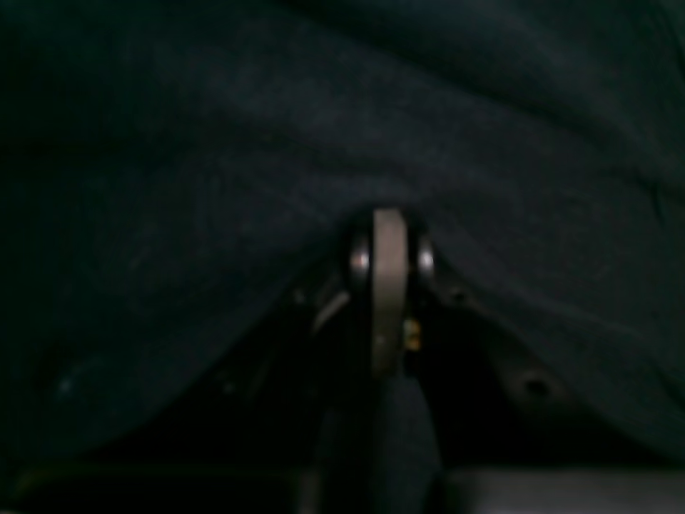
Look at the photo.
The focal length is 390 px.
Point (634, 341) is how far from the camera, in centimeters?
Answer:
about 15.0 cm
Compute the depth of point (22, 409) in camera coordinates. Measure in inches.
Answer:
about 4.0 in
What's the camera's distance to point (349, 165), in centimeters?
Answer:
about 11.7 cm
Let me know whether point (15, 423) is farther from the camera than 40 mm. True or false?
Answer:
true
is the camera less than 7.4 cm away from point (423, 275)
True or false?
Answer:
false
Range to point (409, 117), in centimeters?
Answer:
about 12.1 cm
